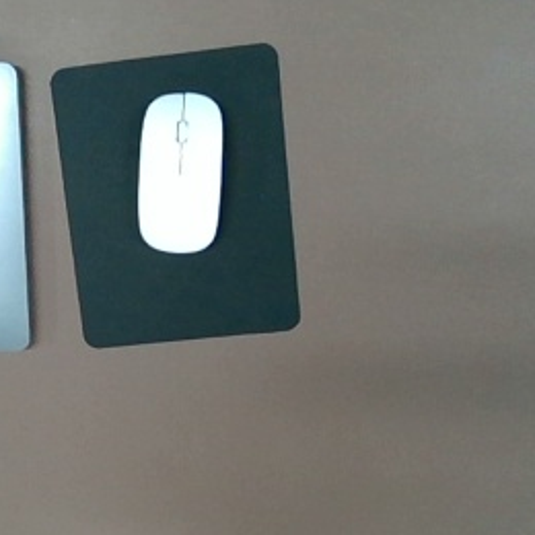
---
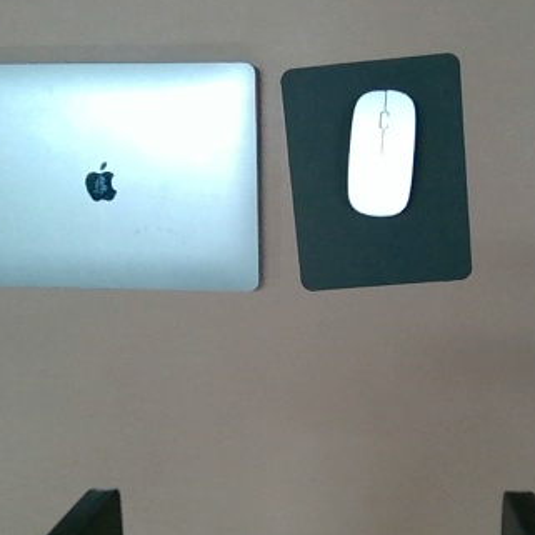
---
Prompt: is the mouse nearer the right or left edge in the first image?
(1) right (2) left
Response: 2

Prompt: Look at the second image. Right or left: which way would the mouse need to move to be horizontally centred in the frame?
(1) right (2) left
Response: 2

